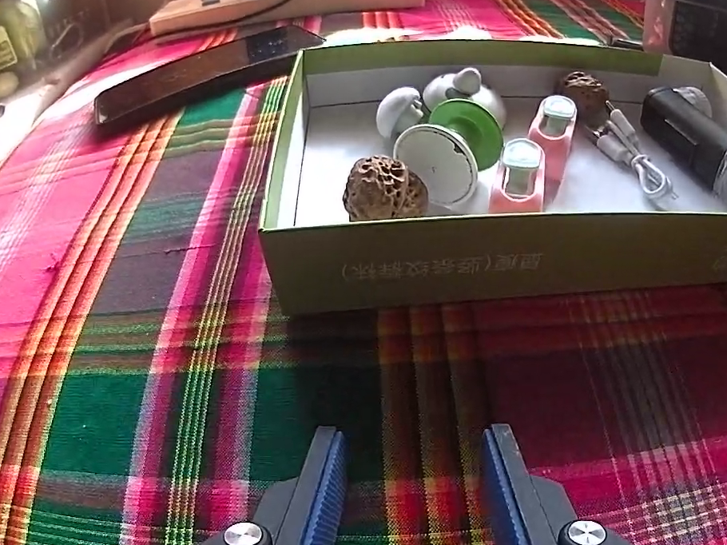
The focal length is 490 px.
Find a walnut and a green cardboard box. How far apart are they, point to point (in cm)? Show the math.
Walnut: at (382, 188), depth ≈ 15.2 cm
Green cardboard box: at (595, 239), depth ≈ 13.7 cm
Offset across the image ≈ 6.6 cm
Depth offset = 15.2 − 13.7 = 1.5 cm
Straight-line distance = √(offset across the image² + depth offset²) = √(6.6² + 1.5²) = 6.8 cm
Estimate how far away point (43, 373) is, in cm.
14.1
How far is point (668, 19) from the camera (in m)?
0.256
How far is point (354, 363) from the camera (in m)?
0.145
